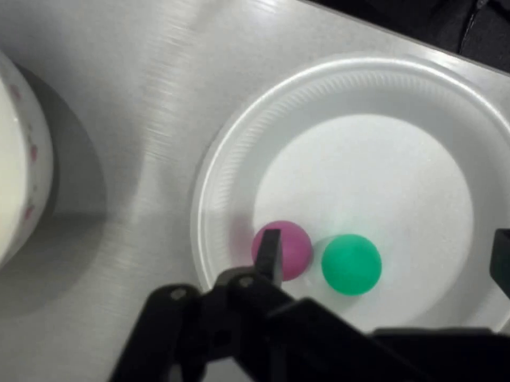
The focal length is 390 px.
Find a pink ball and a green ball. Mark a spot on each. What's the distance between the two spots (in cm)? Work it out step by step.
Pink ball: pixel (297, 248), depth ≈ 24.7 cm
Green ball: pixel (351, 259), depth ≈ 24.6 cm
Offset across the image ≈ 3.5 cm
Depth offset = 24.7 - 24.6 = 0.1 cm
Distance = sqrt(offset across the image^2 + depth offset^2) = sqrt(3.5^2 + 0.1^2) = 3.5 cm
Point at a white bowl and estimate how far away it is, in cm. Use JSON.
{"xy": [21, 129], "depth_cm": 18.9}
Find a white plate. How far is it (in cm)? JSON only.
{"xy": [373, 152], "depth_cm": 26.8}
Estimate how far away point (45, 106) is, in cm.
26.1
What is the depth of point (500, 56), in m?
1.01
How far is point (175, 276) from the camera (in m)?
0.28
